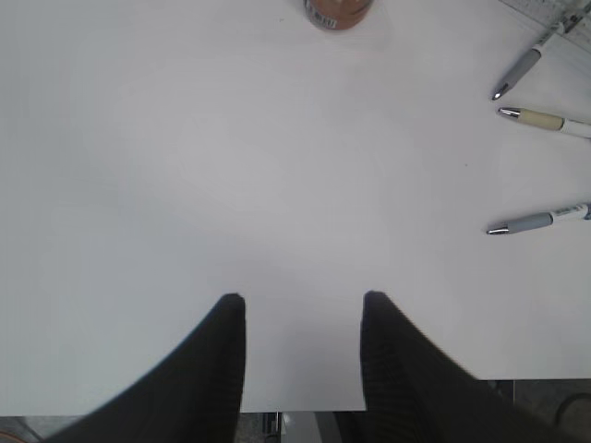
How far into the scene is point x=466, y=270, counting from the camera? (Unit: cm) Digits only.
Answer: 39.2
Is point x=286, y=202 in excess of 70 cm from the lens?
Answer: no
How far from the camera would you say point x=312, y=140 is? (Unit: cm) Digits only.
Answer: 38.4
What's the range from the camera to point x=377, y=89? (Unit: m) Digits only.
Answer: 0.388
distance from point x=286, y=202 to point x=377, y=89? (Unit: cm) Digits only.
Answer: 12.3
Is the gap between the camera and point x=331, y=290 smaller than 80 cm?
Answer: yes
